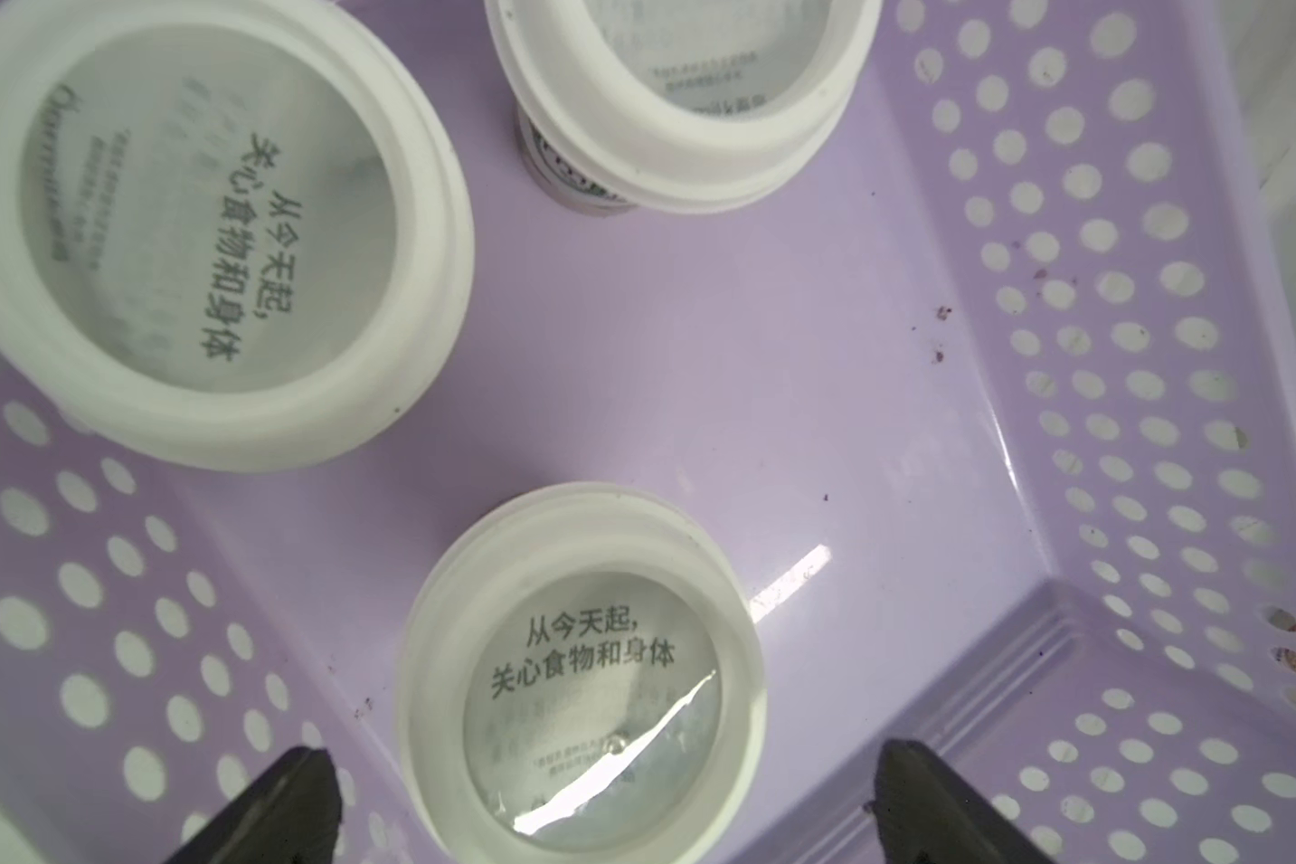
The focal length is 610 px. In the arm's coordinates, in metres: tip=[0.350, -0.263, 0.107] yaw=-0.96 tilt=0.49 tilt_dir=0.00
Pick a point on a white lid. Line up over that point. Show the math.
White lid: at (581, 696)
Going straight down, the gripper lands at: (565, 724)
Gap right in the image ≈ 0.003 m
Gap up in the image ≈ 0.005 m
Image right, in the arm's axes = (cos(yaw), sin(yaw)) = (cos(-0.96), sin(-0.96)) = (0.574, -0.819)
Image up, in the arm's axes = (-sin(yaw), cos(yaw)) = (0.819, 0.574)
Move = gap right * image right + gap up * image up = 0.003 * (0.574, -0.819) + 0.005 * (0.819, 0.574) = (0.006, 0.000) m
Goal = tip + move = (0.350, -0.263) + (0.006, 0.000) = (0.356, -0.263) m
Length of the move = sqrt(0.006^2 + 0.000^2) = 0.006 m
Lined up to begin with (within 0.02 m)? 0.006 < 0.02, so yes
